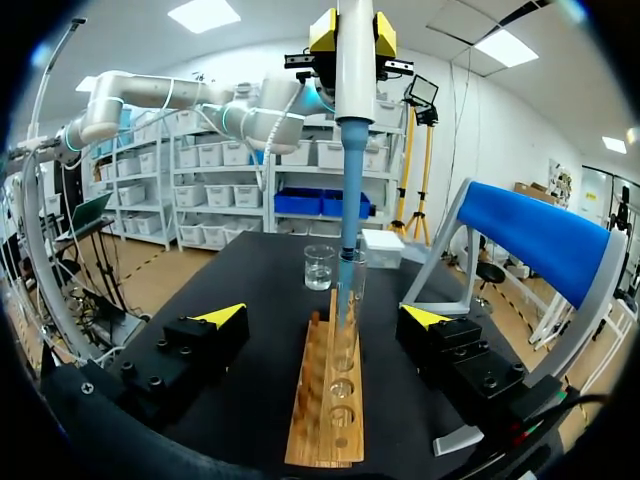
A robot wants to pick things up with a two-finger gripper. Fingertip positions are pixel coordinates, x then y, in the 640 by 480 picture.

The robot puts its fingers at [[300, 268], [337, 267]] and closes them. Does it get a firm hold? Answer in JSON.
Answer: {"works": true}

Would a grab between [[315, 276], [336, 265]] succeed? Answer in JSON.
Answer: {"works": true}

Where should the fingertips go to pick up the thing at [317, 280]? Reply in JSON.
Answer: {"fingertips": [[299, 268], [338, 269]]}

